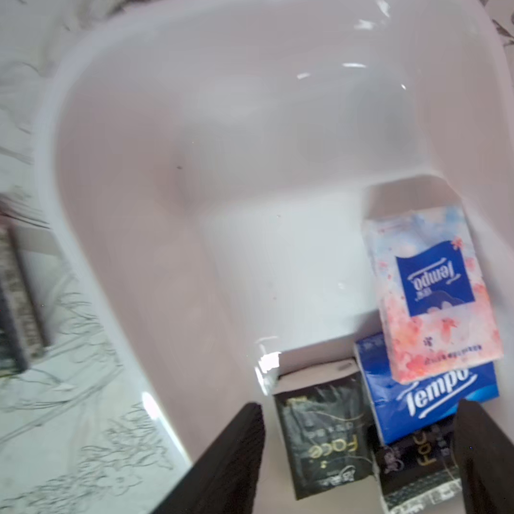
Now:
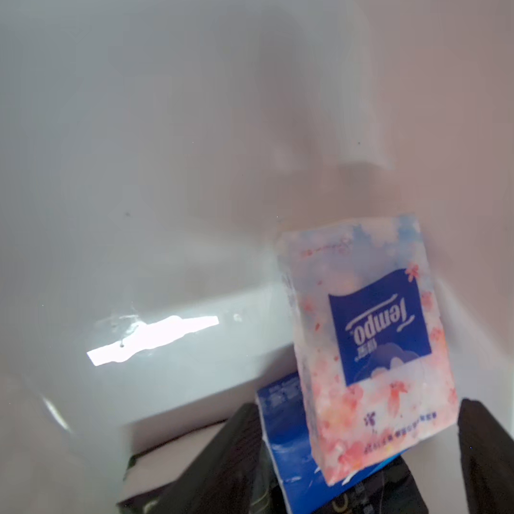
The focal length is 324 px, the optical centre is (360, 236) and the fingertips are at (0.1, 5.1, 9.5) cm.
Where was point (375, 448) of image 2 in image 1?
[433, 362]
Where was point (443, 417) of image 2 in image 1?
[487, 350]
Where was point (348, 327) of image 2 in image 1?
[410, 278]
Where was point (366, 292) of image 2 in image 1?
[422, 256]
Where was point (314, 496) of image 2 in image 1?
[398, 423]
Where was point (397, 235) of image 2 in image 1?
[445, 218]
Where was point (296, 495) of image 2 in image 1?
[383, 417]
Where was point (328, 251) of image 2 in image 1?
[395, 229]
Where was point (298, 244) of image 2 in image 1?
[375, 226]
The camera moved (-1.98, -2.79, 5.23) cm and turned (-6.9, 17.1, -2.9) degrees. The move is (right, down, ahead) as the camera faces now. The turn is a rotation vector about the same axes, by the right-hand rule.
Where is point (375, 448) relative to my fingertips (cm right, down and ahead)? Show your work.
Match in image 1: (433, 362)
Lens distortion: small
With the camera's turn undone = (433, 362) rotated by (6.9, -17.1, 2.9) degrees = (329, 318)
Disparity in y = 318 - 448 = -130 px
Pixels from centre = 318 - 236 = 82 px
Depth = (focal length * move down - pixels from centre * move ahead) / disparity = (324 * (-2.79) - 82 * 5.23) / (-130) = (-903.96 - 428.86) / (-130) = -1332.82 / (-130) = 10.3 cm
Right of the camera ≈ 0.5 cm
Down from the camera ≈ 6.3 cm
From the fingertips = (right, down, depth) - fingertips = (0.5, 6.3, 10.3) - (0.1, 5.1, 9.5) = (0.4, 1.2, 0.8) cm
If I closed now, would that point be between the fingertips? maybe
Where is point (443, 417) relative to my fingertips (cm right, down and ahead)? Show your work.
Match in image 1: (487, 350)
Lens distortion: small
With the camera's turn undone = (487, 350) rotated by (6.9, -17.1, 2.9) degrees = (378, 305)
Disparity in y = 305 - 417 = -112 px
Pixels from centre = 305 - 236 = 69 px
Depth = (focal length * move down - pixels from centre * move ahead) / disparity = (324 * (-2.79) - 69 * 5.23) / (-112) = (-903.96 - 360.87) / (-112) = -1264.83 / (-112) = 11.3 cm
Right of the camera ≈ 2.9 cm
Down from the camera ≈ 5.9 cm
From the fingertips = (right, down, depth) - fingertips = (2.9, 5.9, 11.3) - (0.1, 5.1, 9.5) = (2.8, 0.8, 1.8) cm
If I closed now, would that point be between the fingertips? maybe
